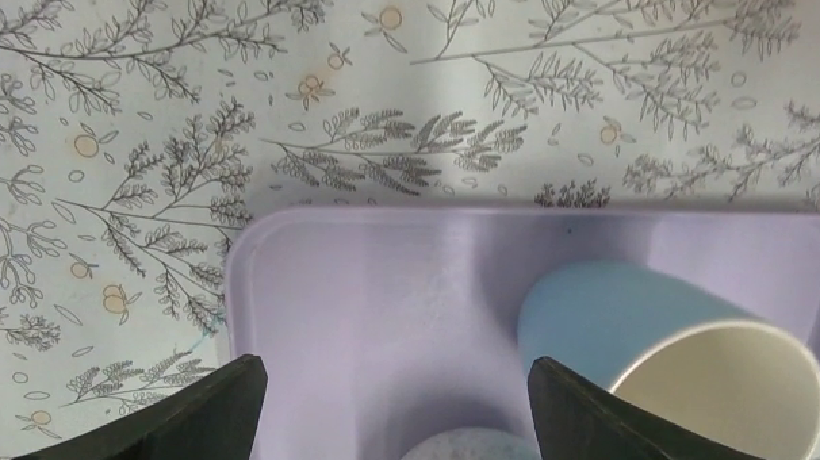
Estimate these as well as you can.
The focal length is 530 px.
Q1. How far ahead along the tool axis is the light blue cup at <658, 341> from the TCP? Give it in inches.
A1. About 0.3 in.

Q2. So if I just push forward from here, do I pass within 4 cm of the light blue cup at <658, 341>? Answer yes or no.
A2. No.

